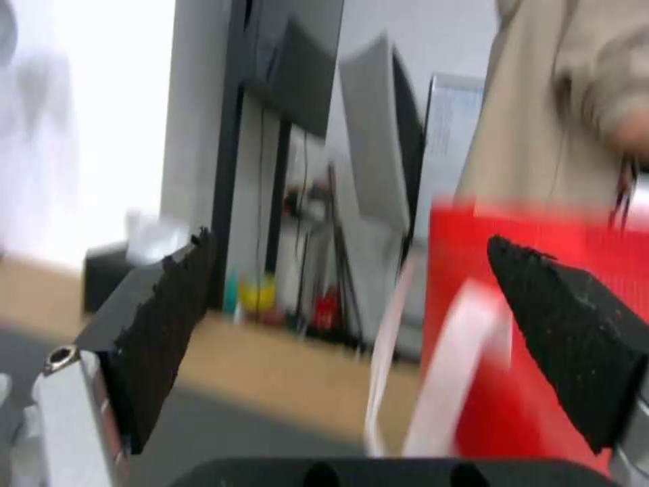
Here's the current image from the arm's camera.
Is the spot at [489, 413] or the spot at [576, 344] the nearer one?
spot at [576, 344]
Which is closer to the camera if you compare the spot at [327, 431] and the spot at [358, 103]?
spot at [327, 431]
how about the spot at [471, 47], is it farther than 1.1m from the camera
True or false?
true
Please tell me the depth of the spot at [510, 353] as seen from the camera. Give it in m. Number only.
0.165
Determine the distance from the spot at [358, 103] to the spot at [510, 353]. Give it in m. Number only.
1.690
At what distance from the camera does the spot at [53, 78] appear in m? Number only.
0.772
